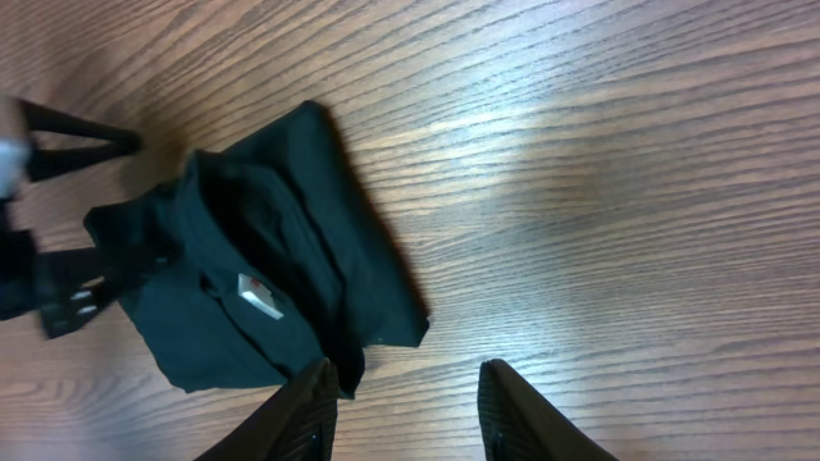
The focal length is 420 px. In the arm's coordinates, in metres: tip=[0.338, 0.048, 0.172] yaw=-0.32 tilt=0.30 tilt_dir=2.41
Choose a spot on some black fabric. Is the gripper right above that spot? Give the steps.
Black fabric: pixel (265, 217)
Going straight down, the gripper lands at: (486, 200)
Gap right in the image ≈ -0.137 m
Gap up in the image ≈ -0.014 m
Image right, in the arm's axes = (cos(yaw), sin(yaw)) = (cos(-0.32), sin(-0.32)) = (0.949, -0.315)
Image up, in the arm's axes = (-sin(yaw), cos(yaw)) = (0.315, 0.949)
Move = gap right * image right + gap up * image up = -0.137 * (0.949, -0.315) + (-0.014) * (0.315, 0.949) = (-0.134, 0.030) m
Target = tip + move = (0.338, 0.048) + (-0.134, 0.030) = (0.204, 0.078) m
Length of the move = sqrt((-0.134)^2 + 0.030^2) = 0.137 m
Lined up (within 0.02 m)? 0.137 >= 0.02, so no
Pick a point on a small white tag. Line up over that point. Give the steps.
Small white tag: pixel (254, 292)
Going straight down, the gripper lands at: (486, 200)
Gap right in the image ≈ -0.138 m
Gap up in the image ≈ -0.058 m
Image right, in the arm's axes = (cos(yaw), sin(yaw)) = (cos(-0.32), sin(-0.32)) = (0.949, -0.315)
Image up, in the arm's axes = (-sin(yaw), cos(yaw)) = (0.315, 0.949)
Move = gap right * image right + gap up * image up = -0.138 * (0.949, -0.315) + (-0.058) * (0.315, 0.949) = (-0.149, -0.012) m
Target = tip + move = (0.338, 0.048) + (-0.149, -0.012) = (0.189, 0.036) m
Length of the move = sqrt((-0.149)^2 + (-0.012)^2) = 0.149 m
Lined up to begin with (within 0.02 m)? 0.149 >= 0.02, so no
